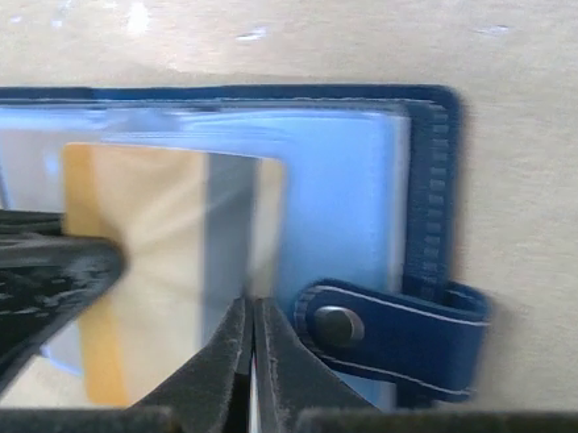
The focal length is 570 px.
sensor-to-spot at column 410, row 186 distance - 13 cm
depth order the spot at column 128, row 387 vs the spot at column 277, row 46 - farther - The spot at column 128, row 387
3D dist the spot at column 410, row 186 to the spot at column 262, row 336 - 5 cm
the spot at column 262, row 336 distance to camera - 11 cm
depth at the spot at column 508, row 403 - 13 cm
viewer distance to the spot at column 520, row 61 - 11 cm
